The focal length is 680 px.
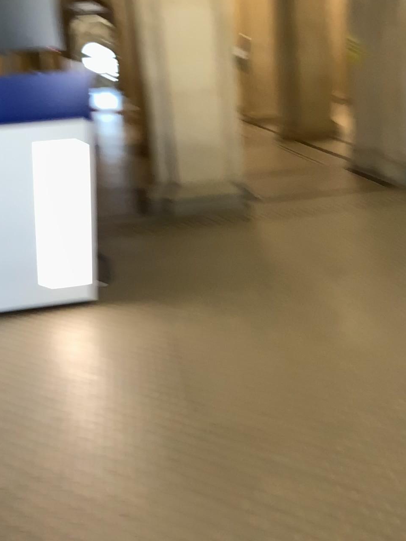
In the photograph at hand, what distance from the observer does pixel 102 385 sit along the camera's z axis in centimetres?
325

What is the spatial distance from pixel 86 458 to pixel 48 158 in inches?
81.3

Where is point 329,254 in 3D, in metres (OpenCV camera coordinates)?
(0.91, -0.12, 4.93)

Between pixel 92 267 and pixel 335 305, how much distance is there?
5.09ft

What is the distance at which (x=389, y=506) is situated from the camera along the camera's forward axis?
7.24 ft

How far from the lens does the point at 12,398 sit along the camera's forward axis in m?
3.20

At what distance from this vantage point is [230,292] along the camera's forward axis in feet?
14.2

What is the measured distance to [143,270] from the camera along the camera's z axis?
194 inches

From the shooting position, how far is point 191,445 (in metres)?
2.67

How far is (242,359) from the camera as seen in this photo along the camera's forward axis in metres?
3.36

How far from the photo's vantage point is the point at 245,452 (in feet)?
8.48

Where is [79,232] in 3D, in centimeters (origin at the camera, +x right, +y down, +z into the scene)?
(-76, -24, 427)

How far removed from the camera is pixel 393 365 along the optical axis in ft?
10.3

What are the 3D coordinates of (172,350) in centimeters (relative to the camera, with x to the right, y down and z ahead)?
(-16, 41, 355)
